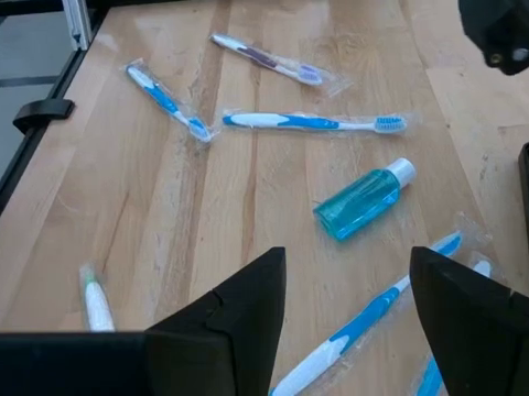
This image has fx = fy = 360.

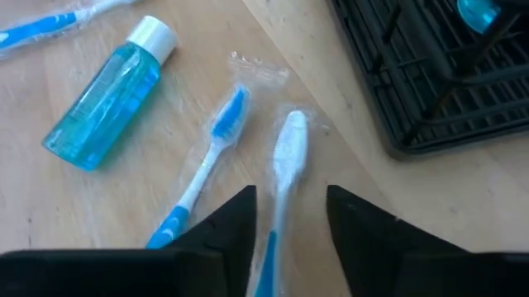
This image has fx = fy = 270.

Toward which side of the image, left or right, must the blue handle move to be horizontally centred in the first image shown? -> left
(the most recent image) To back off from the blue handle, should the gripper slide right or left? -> right
